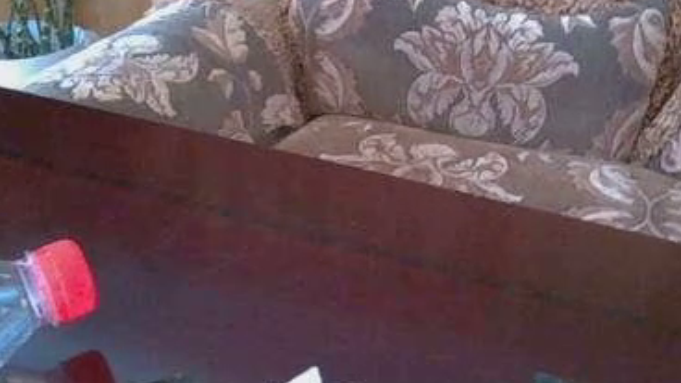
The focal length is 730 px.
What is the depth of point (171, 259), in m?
0.362
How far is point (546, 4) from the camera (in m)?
1.306
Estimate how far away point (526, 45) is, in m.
1.276
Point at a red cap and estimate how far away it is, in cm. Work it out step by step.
Location: (67, 289)
Edge pixels: (50, 245), (79, 317)
Size in the image = √((79 - 50)² + (317 - 245)²) = 78 px
True size ≈ 3.1 cm
Distance = focal length × true size / size in the image = 730 × 3.1 / 78 = 29.0 cm
